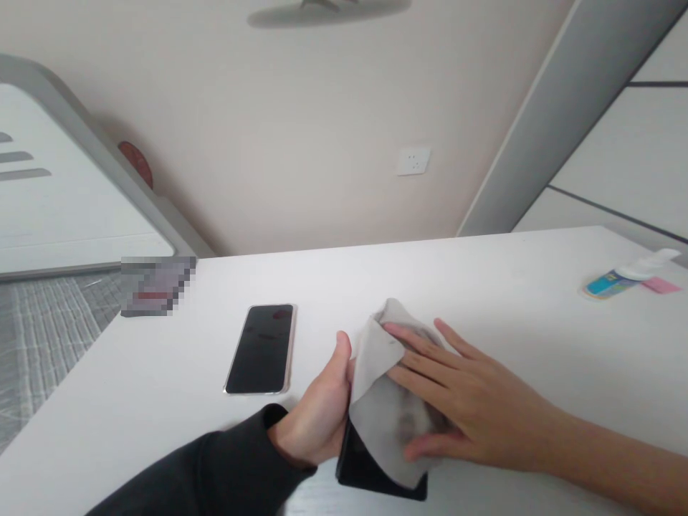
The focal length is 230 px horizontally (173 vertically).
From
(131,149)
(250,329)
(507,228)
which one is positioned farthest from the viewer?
(507,228)

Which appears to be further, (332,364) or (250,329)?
(250,329)

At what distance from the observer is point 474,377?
0.651ft

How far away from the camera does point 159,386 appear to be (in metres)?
0.25

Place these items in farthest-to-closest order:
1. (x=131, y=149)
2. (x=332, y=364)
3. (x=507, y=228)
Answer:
(x=507, y=228)
(x=131, y=149)
(x=332, y=364)

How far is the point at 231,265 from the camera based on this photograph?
0.44 m

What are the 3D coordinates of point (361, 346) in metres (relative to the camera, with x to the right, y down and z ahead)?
(0.016, 0.113, 0.217)

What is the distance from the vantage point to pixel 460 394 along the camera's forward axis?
0.620 feet

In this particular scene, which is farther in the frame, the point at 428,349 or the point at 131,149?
the point at 131,149

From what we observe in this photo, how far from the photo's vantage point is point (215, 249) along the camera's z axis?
0.83m

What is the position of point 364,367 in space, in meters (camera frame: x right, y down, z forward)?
(0.018, 0.130, 0.203)

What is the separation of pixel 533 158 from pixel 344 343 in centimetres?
78.2

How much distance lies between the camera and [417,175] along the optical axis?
75.6 cm

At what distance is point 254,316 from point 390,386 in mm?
215

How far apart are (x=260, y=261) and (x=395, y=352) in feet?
1.08

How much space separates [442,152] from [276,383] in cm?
84.7

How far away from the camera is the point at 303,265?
430 millimetres

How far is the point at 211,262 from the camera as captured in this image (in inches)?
17.76

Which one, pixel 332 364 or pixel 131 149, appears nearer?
pixel 332 364

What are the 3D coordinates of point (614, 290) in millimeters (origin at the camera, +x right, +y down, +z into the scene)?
(342, 55, 315)

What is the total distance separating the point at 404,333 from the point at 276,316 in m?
0.18

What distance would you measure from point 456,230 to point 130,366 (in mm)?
1018

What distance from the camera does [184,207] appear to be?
0.69 m
